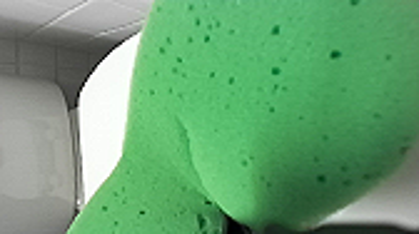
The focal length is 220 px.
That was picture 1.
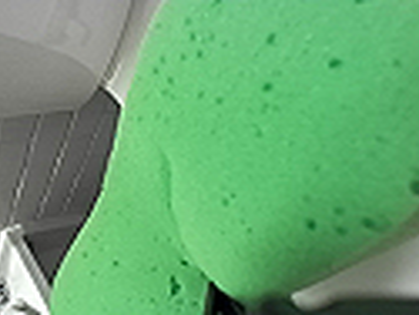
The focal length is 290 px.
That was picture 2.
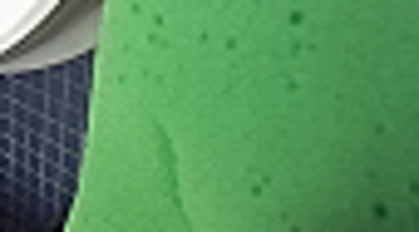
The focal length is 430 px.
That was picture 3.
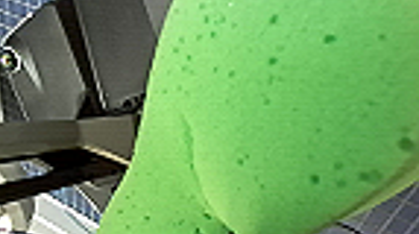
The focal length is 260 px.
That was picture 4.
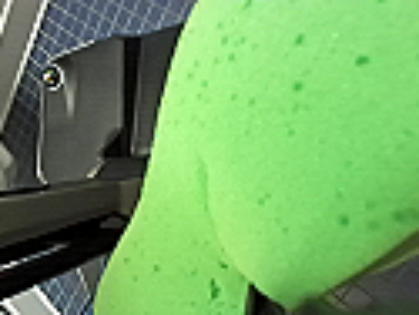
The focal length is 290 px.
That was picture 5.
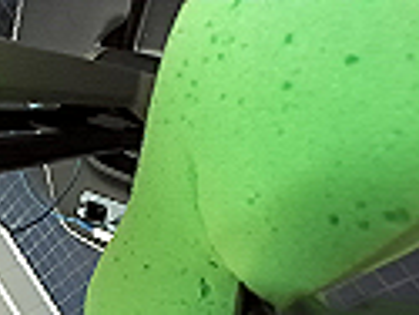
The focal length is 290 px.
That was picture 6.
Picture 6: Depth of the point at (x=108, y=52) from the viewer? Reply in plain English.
Around 38.8 centimeters.

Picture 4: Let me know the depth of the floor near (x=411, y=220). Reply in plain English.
The floor near (x=411, y=220) sits about 69.4 centimeters away.

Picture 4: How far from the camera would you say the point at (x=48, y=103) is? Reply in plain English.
The camera is 56.0 centimeters from the point at (x=48, y=103).

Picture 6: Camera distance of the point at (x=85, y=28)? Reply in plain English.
46.9 centimeters from the camera.

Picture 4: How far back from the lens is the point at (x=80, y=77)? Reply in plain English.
It's roughly 50.3 centimeters from the lens.

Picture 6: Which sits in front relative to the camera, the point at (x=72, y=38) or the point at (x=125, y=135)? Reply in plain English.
The point at (x=125, y=135) is nearer.

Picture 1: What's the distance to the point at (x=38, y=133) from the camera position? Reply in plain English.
Maybe 41.0 centimeters.

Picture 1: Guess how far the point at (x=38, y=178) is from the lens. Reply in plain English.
Depth: 40.2 centimeters.

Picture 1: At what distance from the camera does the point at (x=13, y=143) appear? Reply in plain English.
38.9 centimeters, roughly.

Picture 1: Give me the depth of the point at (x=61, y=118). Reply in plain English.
It's about 43.6 centimeters away.

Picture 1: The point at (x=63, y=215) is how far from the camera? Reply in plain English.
44.1 centimeters.

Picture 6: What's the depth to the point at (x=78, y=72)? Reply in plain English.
17.8 centimeters, roughly.

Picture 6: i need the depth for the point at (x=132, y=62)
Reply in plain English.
Close to 36.9 centimeters.

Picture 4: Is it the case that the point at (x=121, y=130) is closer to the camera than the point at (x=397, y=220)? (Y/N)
Y

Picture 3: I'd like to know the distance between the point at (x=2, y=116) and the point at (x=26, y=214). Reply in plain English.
Close to 26.4 centimeters.

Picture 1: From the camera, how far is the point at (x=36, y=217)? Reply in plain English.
40.7 centimeters or so.

